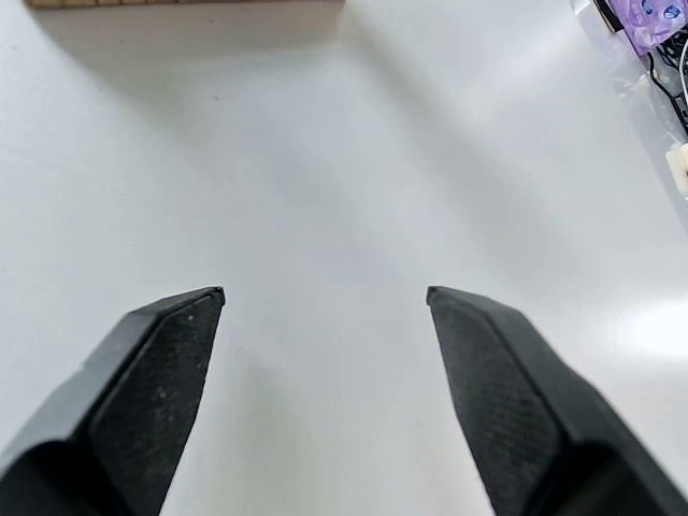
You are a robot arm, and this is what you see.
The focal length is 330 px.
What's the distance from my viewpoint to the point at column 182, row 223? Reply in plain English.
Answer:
12.2 cm or so.
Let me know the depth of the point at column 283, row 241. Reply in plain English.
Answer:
It's roughly 13.8 cm from the lens.
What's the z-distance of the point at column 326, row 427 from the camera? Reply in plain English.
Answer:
That's 12.3 cm.
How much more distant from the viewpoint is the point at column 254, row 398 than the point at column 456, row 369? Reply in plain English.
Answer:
2.7 cm behind.
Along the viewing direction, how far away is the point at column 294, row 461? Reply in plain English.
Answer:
Estimated at 11.4 cm.
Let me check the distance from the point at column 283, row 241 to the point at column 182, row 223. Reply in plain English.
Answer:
Around 3.9 cm, point to point.
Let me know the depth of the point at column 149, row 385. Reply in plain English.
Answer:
Roughly 6.3 cm.
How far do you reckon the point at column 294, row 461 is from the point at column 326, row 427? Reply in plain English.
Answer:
The distance is about 1.6 cm.
